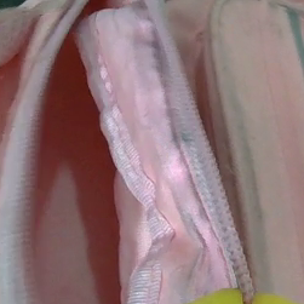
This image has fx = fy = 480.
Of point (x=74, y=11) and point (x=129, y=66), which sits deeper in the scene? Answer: Point (x=74, y=11)
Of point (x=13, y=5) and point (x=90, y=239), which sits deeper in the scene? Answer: Point (x=13, y=5)
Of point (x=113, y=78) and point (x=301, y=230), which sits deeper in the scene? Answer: Point (x=301, y=230)
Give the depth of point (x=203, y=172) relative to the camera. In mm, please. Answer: 112 mm
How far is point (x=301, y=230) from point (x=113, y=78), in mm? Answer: 86 mm
